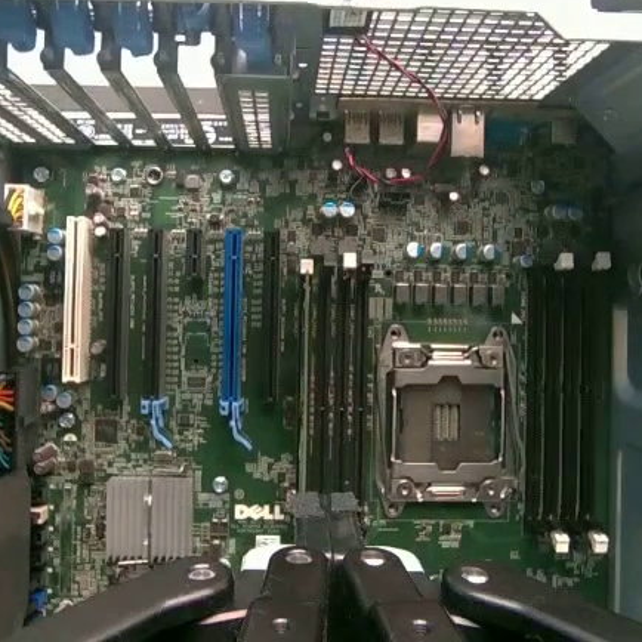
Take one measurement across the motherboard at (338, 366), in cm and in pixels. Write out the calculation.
True size ≈ 30.2 cm
Edge pixels: (42, 371), (600, 362)
Size in the image = √((600 - 42)² + (371 - 362)²) = 558 px
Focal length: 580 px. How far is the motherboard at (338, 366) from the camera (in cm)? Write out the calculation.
Depth = focal length · true size / size in the image = 580 · 30.2 / 558 = 31.4 cm
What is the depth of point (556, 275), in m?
0.316
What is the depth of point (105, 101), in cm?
24.4
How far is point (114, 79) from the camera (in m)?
0.216
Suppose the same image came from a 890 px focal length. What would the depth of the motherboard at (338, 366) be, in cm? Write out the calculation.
Depth = focal length · true size / size in the image = 890 · 30.2 / 558 = 48.2 cm
